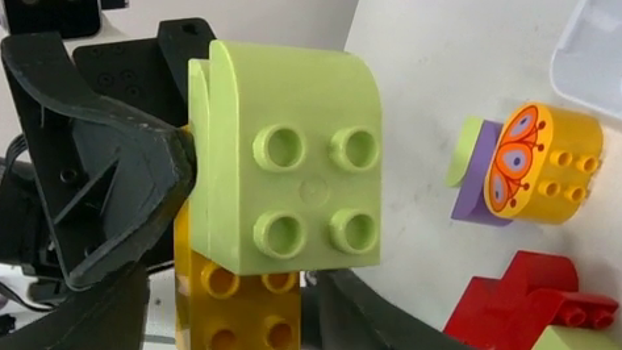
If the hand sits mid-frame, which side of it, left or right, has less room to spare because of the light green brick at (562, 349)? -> right
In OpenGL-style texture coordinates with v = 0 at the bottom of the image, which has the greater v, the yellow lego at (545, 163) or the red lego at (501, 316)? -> the yellow lego
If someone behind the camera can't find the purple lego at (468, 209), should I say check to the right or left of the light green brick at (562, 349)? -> left
